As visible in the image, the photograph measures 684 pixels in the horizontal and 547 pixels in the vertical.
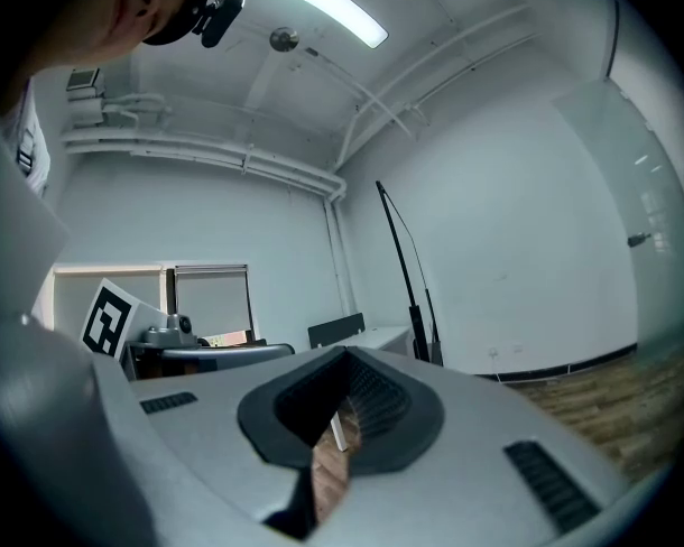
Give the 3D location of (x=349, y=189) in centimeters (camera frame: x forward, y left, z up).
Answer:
(250.9, -11.5, 133.0)

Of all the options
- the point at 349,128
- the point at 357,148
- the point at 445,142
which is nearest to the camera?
the point at 445,142

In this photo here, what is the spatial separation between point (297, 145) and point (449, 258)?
2529 millimetres

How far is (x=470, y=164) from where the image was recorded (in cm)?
128.9

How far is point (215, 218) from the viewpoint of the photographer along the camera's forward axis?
148.5cm

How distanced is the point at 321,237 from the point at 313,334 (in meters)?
1.254

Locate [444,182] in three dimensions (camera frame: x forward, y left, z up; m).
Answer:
(1.518, -1.112, 0.983)

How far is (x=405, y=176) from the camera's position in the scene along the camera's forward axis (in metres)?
1.834

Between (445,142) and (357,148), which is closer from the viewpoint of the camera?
(445,142)

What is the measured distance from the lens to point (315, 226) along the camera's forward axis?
2226 millimetres

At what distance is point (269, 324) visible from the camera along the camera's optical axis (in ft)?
5.270

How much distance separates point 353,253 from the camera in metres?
2.493

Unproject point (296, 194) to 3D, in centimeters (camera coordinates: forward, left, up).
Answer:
(215.3, 63.0, 108.8)

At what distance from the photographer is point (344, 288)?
2.231m

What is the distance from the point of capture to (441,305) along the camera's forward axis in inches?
66.07

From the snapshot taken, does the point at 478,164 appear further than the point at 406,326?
No

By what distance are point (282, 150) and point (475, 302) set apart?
3.007m

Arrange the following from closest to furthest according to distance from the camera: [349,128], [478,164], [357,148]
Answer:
1. [478,164]
2. [349,128]
3. [357,148]

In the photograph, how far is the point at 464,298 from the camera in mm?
1494

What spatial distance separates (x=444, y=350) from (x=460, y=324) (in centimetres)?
36.3

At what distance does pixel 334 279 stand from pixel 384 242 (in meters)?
0.811

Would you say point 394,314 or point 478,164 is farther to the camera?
point 394,314

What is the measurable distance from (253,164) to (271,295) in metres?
1.457
